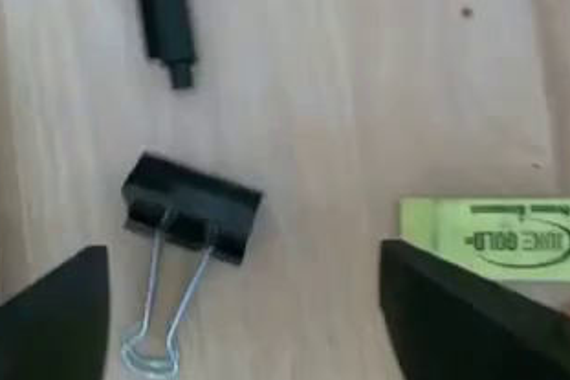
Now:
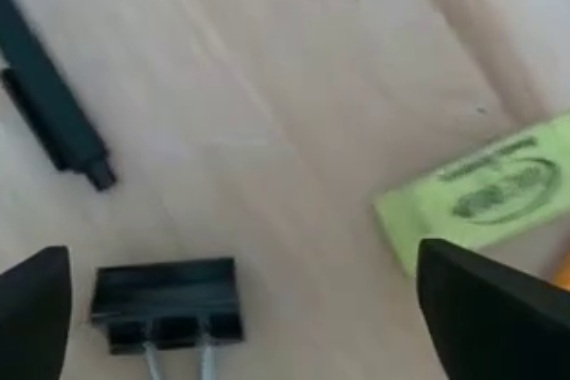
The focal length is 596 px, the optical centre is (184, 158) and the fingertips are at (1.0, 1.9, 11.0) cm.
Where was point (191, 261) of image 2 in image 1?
[225, 180]
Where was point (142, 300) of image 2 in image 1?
[171, 191]
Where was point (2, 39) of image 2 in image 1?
out of view
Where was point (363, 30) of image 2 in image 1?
[465, 49]
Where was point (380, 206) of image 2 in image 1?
[405, 208]
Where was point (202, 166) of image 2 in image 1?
[269, 106]
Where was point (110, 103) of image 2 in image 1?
[216, 20]
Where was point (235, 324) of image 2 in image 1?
[239, 249]
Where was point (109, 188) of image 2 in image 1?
[182, 89]
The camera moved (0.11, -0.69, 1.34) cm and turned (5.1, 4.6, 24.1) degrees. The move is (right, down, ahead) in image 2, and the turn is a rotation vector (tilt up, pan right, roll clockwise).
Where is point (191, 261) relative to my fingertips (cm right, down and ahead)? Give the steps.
Same point in image 1: (225, 180)
Lens distortion: small
With the camera's turn undone = (225, 180) rotated by (-5.1, -4.6, -24.1) degrees = (195, 223)
Parallax in y = 223 − 261 = -38 px
Pixels from centre = 223 − 158 = 65 px
Depth = (focal length × move down − pixels from centre × move ahead) / parallax = (596 × (-0.69) − 65 × 1.34) / (-38) = (-411.24 − 87.1) / (-38) = -498.34 / (-38) = 13.1 cm
Right of the camera = (x − centre x) × depth / focal length = (191 − 184) × 13.1 / 596 = 0.2 cm
Down from the camera = (y − centre y) × depth / focal length = (261 − 158) × 13.1 / 596 = 2.3 cm
Offset = (right, down, depth) − fingertips = (0.2, 2.3, 13.1) − (1.0, 1.9, 11.0) = (-0.8, 0.4, 2.1) cm
Between the fingers? no
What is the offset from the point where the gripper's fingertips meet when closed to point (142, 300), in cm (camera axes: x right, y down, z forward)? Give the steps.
Same point in image 1: (171, 191)
Lens distortion: small
With the camera's turn undone = (171, 191) rotated by (-5.1, -4.6, -24.1) degrees = (150, 256)
Parallax in y = 256 − 300 = -44 px
Pixels from centre = 256 − 158 = 98 px
Depth = (focal length × move down − pixels from centre × move ahead) / parallax = (596 × (-0.69) − 98 × 1.34) / (-44) = (-411.24 − 131.32) / (-44) = -542.56 / (-44) = 12.3 cm
Right of the camera = (x − centre x) × depth / focal length = (142 − 184) × 12.3 / 596 = -0.9 cm
Down from the camera = (y − centre y) × depth / focal length = (300 − 158) × 12.3 / 596 = 2.9 cm
Offset = (right, down, depth) − fingertips = (-0.9, 2.9, 12.3) − (1.0, 1.9, 11.0) = (-1.9, 1.0, 1.3) cm
Between the fingers? maybe
